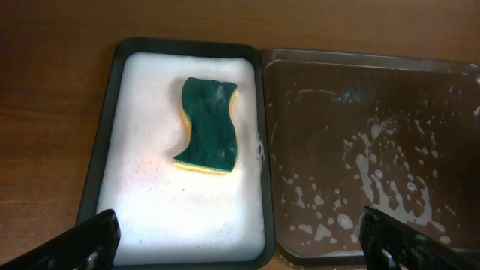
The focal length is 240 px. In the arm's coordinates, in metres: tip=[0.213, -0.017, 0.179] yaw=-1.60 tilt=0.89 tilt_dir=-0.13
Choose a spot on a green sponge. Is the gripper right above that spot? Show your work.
Green sponge: pixel (208, 156)
Where the gripper would land: (218, 236)
Offset right in the picture: about -0.015 m
Offset up in the picture: about 0.080 m
Picture right, in the arm's axes = (cos(yaw), sin(yaw)) = (cos(-1.60), sin(-1.60)) = (-0.029, -1.000)
Picture up, in the arm's axes = (-sin(yaw), cos(yaw)) = (1.000, -0.029)
Move = offset right * picture right + offset up * picture up = -0.015 * (-0.029, -1.000) + 0.080 * (1.000, -0.029) = (0.080, 0.013) m
New position = tip + move = (0.213, -0.017) + (0.080, 0.013) = (0.293, -0.004) m
Length of the move = sqrt(0.080^2 + 0.013^2) = 0.081 m
Lined up (within 0.02 m)? 0.081 >= 0.02, so no
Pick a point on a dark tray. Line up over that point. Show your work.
Dark tray: pixel (133, 45)
Where the gripper would land: (218, 236)
Offset right in the picture: about -0.124 m
Offset up in the picture: about 0.231 m
Picture right, in the arm's axes = (cos(yaw), sin(yaw)) = (cos(-1.60), sin(-1.60)) = (-0.029, -1.000)
Picture up, in the arm's axes = (-sin(yaw), cos(yaw)) = (1.000, -0.029)
Move = offset right * picture right + offset up * picture up = -0.124 * (-0.029, -1.000) + 0.231 * (1.000, -0.029) = (0.235, 0.117) m
New position = tip + move = (0.213, -0.017) + (0.235, 0.117) = (0.448, 0.100) m
Length of the move = sqrt(0.235^2 + 0.117^2) = 0.263 m
Already lined up (within 0.02 m)? 0.263 >= 0.02, so no
